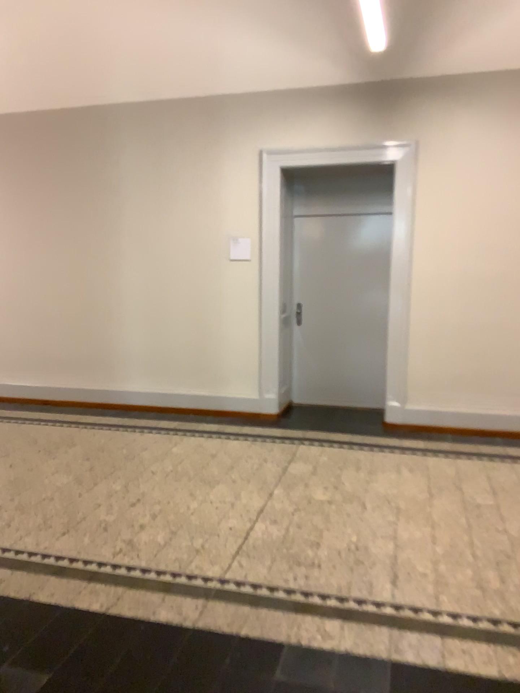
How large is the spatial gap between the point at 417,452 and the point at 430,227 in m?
1.90

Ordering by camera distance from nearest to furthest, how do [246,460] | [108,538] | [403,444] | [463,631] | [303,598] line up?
[463,631]
[303,598]
[108,538]
[246,460]
[403,444]

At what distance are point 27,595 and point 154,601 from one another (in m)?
0.59

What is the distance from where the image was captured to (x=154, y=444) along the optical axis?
4.80 meters

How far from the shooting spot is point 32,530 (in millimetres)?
3252

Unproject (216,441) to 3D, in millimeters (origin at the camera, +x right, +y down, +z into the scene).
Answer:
(-363, 881, 4918)

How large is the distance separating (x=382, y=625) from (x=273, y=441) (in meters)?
2.58

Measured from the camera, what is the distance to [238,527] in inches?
130

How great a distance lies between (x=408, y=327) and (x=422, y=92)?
79.6 inches

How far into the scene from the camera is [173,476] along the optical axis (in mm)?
4059

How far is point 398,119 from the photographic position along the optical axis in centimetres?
495

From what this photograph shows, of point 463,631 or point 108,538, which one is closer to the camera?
point 463,631

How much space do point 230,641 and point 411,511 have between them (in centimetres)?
161

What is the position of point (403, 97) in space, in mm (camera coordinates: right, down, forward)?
(1259, -2103, 4977)

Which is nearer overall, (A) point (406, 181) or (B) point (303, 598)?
(B) point (303, 598)

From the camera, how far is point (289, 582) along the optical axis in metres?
2.74

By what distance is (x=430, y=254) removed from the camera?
492 cm

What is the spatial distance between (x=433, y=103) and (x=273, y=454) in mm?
3239

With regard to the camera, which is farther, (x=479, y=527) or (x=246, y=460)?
(x=246, y=460)

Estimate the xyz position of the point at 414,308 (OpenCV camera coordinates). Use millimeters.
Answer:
(1354, -264, 4977)

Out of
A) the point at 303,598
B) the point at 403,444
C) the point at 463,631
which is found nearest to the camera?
the point at 463,631

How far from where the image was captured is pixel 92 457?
4445mm

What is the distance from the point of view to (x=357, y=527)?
3.30 m
